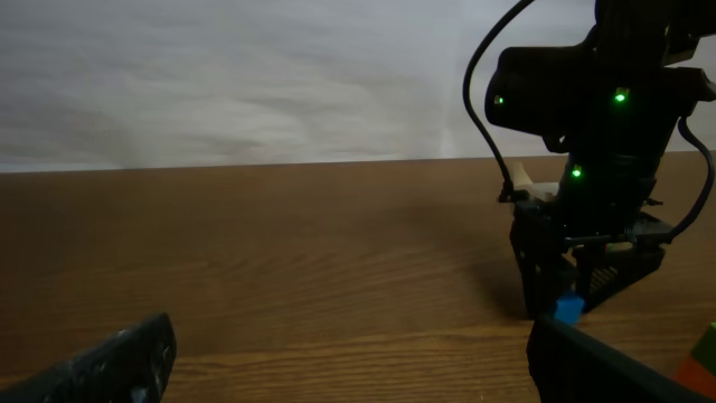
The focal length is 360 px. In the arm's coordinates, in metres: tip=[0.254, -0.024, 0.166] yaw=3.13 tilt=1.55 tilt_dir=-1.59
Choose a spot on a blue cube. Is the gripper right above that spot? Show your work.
Blue cube: pixel (568, 308)
Where the gripper would land: below the image
Error right in the image: about 0.182 m
Error up in the image: about 0.172 m
Image right, in the arm's axes = (cos(yaw), sin(yaw)) = (cos(3.13), sin(3.13)) = (-1.000, 0.012)
Image up, in the arm's axes = (-sin(yaw), cos(yaw)) = (-0.012, -1.000)
Move = error right * image right + error up * image up = 0.182 * (-1.000, 0.012) + 0.172 * (-0.012, -1.000) = (-0.184, -0.170) m
Goal = tip + move = (0.254, -0.024) + (-0.184, -0.170) = (0.070, -0.194) m
Length of the move = sqrt((-0.184)^2 + (-0.170)^2) = 0.251 m
Lined up (within 0.02 m)? 0.251 >= 0.02, so no
